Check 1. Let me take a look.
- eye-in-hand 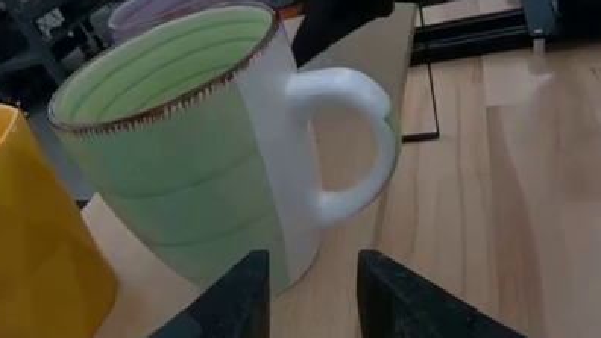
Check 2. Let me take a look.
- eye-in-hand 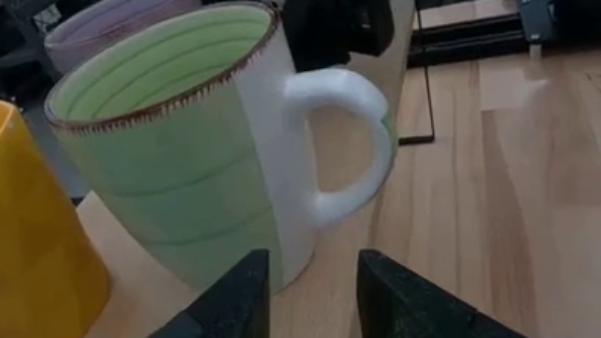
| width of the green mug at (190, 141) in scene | 4.3in. |
